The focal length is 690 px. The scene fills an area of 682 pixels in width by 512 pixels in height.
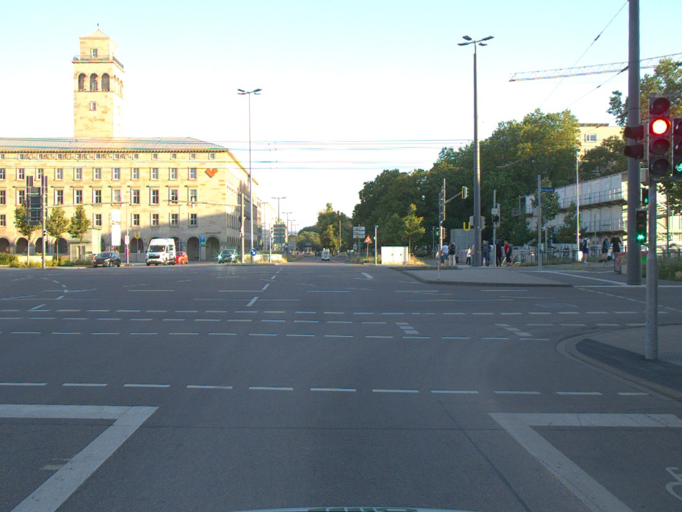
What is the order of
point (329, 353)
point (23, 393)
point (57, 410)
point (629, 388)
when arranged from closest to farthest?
point (57, 410), point (23, 393), point (629, 388), point (329, 353)

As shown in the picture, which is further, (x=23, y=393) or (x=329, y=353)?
(x=329, y=353)

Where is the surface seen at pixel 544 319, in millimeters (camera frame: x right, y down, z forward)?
(4484, 1328, 15238)

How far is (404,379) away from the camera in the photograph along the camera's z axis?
839 cm

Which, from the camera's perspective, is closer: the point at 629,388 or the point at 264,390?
the point at 264,390

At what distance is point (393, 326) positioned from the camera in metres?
13.8

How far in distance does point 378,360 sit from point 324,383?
180 centimetres

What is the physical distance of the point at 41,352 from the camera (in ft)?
32.6

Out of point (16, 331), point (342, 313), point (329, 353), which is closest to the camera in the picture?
point (329, 353)

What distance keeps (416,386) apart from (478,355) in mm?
2673

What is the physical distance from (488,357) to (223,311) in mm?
7766

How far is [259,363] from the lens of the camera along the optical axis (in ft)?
30.4

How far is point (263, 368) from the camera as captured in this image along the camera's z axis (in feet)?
29.2

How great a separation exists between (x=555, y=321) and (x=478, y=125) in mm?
33404

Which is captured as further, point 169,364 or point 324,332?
point 324,332

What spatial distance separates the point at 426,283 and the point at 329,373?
17.7m

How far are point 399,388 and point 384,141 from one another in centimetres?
2942

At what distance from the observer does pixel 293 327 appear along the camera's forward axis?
1345 cm

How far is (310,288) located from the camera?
942 inches

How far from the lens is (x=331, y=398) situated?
7.41 metres

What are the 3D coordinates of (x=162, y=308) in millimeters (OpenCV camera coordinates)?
(-4426, 1237, 16965)

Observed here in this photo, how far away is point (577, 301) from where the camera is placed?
61.8 ft

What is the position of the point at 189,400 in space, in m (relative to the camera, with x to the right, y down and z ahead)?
(-1.54, 1.40, 6.96)
